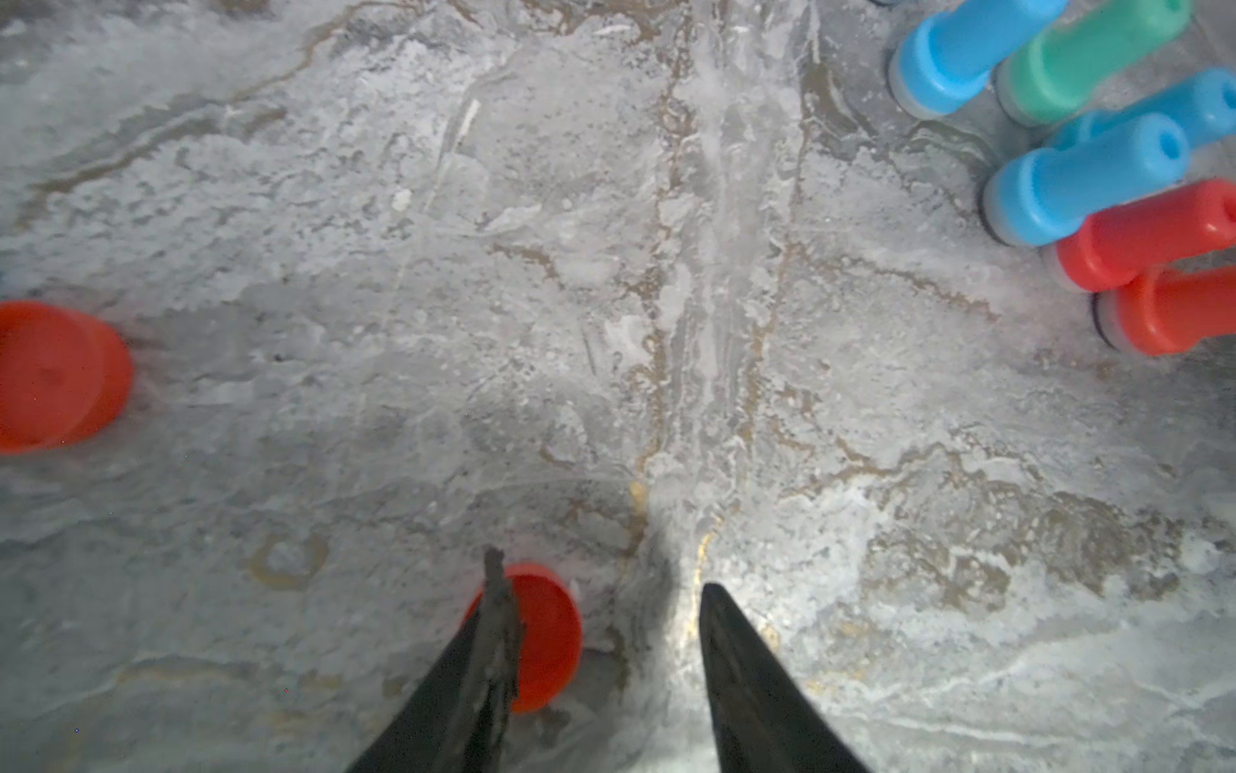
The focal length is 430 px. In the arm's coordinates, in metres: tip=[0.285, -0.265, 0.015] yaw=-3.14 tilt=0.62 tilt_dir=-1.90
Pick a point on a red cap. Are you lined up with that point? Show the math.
Red cap: pixel (544, 634)
Where the gripper would land if lowered vertically: (603, 597)
Gap right in the picture ≈ -0.014 m
Gap up in the picture ≈ -0.005 m
Picture right, in the arm's axes = (cos(yaw), sin(yaw)) = (cos(-3.14), sin(-3.14)) = (-1.000, -0.002)
Picture up, in the arm's axes = (-sin(yaw), cos(yaw)) = (0.002, -1.000)
Move = gap right · picture right + gap up · picture up = -0.014 · (-1.000, -0.002) + (-0.005) · (0.002, -1.000) = (0.014, 0.005) m
Target = tip + move = (0.285, -0.265) + (0.014, 0.005) = (0.299, -0.260) m
Length of the move = √(0.014² + 0.005²) = 0.015 m
Lined up (within 0.02 m)? 0.015 < 0.02, so yes
